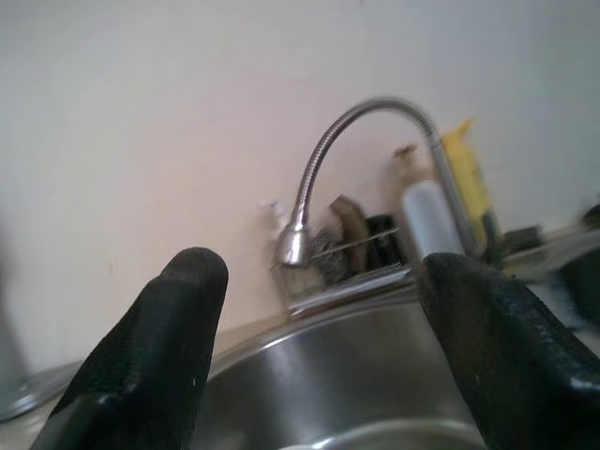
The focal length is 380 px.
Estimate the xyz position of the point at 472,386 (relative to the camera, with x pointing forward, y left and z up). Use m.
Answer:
(0.078, -0.035, -0.033)

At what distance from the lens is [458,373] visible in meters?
0.084

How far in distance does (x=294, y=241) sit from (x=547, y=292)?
262 millimetres

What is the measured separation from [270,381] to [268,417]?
4.4cm

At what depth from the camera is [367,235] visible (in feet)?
1.763

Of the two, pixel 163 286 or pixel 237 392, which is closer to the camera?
pixel 163 286

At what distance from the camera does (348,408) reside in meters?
0.505

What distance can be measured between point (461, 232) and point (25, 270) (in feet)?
2.763

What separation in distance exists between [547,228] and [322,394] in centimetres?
40.5

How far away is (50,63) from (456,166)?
32.83 inches

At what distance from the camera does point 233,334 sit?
641mm

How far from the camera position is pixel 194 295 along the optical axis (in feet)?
0.256

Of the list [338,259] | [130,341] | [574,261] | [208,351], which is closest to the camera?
[130,341]

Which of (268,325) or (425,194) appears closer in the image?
(425,194)

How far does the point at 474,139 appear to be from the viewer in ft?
1.852

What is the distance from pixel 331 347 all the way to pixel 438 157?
0.288 metres

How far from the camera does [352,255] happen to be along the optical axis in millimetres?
555

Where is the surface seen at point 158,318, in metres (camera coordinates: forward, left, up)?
(0.067, 0.025, -0.016)

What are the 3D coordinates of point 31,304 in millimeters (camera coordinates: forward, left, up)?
(793, 565, -165)

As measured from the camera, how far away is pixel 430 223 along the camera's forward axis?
529 mm

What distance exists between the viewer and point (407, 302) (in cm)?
49.9

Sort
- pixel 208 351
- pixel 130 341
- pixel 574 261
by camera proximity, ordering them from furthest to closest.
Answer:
1. pixel 574 261
2. pixel 208 351
3. pixel 130 341

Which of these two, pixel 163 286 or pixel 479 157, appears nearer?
pixel 163 286
